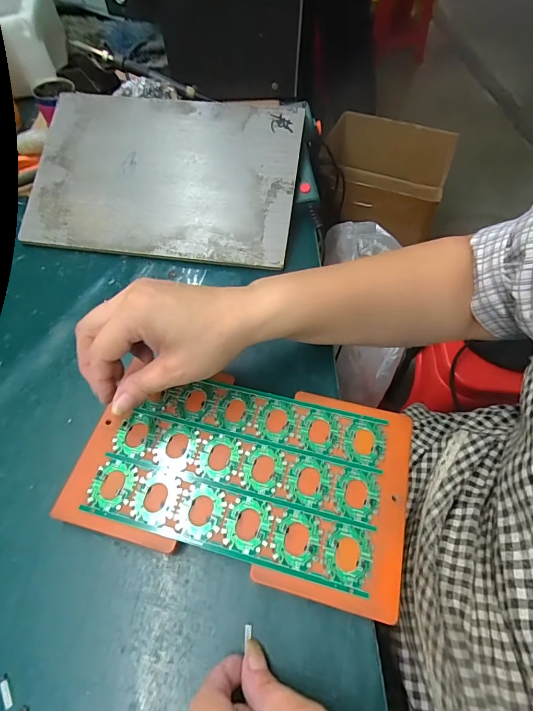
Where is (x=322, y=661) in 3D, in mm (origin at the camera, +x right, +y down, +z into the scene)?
(34, 187, 233)

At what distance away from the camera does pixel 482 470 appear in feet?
1.089

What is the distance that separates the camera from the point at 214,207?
426mm

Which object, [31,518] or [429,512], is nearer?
[31,518]

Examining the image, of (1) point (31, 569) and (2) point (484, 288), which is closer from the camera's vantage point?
(1) point (31, 569)

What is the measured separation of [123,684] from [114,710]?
1.3 centimetres

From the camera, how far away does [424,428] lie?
0.430 metres

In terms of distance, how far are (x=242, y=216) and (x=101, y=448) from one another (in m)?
0.277

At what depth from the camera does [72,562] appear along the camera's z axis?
0.878 feet

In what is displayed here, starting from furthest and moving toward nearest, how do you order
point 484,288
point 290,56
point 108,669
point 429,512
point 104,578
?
1. point 290,56
2. point 429,512
3. point 484,288
4. point 104,578
5. point 108,669

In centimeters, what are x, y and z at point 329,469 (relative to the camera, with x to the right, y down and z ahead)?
(4.6, 8.4, 27.8)

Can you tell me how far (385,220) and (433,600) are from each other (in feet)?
3.304

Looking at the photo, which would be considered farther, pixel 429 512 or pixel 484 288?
pixel 429 512

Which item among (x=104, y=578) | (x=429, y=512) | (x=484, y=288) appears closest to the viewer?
(x=104, y=578)

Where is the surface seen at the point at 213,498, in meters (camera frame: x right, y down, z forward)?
(-0.038, 0.101, 0.270)

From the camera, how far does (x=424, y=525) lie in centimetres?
32.8

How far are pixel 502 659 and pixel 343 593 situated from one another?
113 mm

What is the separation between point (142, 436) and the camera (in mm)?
296

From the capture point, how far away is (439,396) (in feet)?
2.225

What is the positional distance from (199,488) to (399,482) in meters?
0.144

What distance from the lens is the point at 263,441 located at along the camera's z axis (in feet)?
0.958

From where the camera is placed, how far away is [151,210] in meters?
0.428

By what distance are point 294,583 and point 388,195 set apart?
39.57 inches
